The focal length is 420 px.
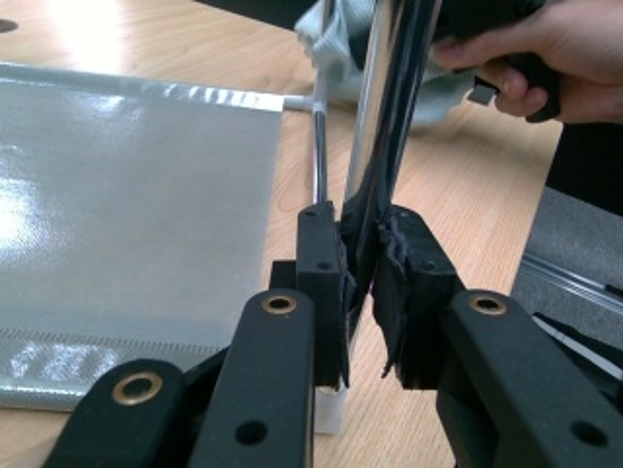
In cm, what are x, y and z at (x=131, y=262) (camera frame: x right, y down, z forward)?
(-8.5, 1.3, 20.0)

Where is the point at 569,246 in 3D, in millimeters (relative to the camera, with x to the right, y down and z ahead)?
(842, 41, 1367)

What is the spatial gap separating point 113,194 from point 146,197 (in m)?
0.019

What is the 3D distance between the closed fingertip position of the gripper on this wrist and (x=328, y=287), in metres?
0.036

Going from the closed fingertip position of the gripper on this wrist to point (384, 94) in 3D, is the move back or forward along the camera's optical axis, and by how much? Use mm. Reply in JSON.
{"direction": "back", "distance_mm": 31}

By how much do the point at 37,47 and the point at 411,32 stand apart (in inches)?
16.88

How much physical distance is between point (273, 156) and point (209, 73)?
5.90 inches

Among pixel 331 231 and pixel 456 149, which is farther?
pixel 456 149

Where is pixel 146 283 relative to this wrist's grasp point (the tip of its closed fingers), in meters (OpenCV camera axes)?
(-0.084, 0.015, 0.077)

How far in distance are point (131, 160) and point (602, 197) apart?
125.2 cm

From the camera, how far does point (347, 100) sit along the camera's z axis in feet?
1.175

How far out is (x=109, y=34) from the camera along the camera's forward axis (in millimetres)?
436

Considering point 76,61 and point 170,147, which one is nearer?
point 170,147

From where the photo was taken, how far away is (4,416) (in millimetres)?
141

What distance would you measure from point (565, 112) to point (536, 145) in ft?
0.243

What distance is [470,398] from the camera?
0.071 m

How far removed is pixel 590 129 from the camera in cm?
104.8

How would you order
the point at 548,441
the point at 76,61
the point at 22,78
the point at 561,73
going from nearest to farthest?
the point at 548,441, the point at 561,73, the point at 22,78, the point at 76,61

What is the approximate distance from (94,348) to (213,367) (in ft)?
0.382

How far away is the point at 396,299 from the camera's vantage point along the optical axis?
3.34 inches

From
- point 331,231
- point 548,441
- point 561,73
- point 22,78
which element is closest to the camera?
point 548,441

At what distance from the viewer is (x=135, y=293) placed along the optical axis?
0.609 feet

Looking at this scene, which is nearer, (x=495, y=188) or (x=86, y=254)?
(x=86, y=254)

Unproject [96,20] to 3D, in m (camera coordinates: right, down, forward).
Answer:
(-0.237, -0.235, 0.463)

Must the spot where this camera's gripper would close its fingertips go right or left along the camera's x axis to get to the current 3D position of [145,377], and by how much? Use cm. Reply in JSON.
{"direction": "left", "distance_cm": 3.4}

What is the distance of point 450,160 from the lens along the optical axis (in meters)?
0.314

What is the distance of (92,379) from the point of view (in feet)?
0.506
